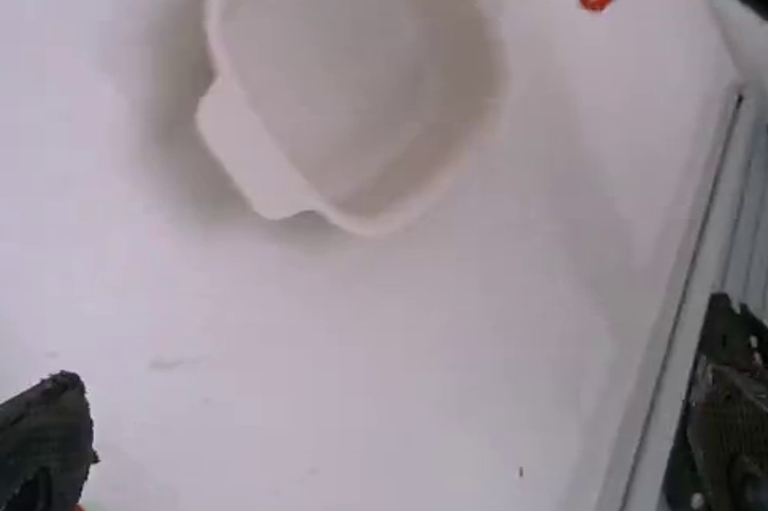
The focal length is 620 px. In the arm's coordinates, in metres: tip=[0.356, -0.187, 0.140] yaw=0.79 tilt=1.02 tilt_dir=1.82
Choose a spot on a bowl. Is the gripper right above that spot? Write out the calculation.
Bowl: pixel (346, 76)
Spot straight below the gripper: (82, 408)
Error right in the image ~ 0.109 m
Error up in the image ~ 0.173 m
Image right, in the arm's axes = (cos(yaw), sin(yaw)) = (cos(0.79), sin(0.79)) = (0.704, 0.710)
Image up, in the arm's axes = (-sin(yaw), cos(yaw)) = (-0.710, 0.704)
Move = error right * image right + error up * image up = 0.109 * (0.704, 0.710) + 0.173 * (-0.710, 0.704) = (-0.046, 0.199) m
New position = tip + move = (0.356, -0.187) + (-0.046, 0.199) = (0.310, 0.012) m
Distance to move = sqrt((-0.046)**2 + 0.199**2) = 0.204 m
Lined up (within 0.02 m)? 0.204 >= 0.02, so no
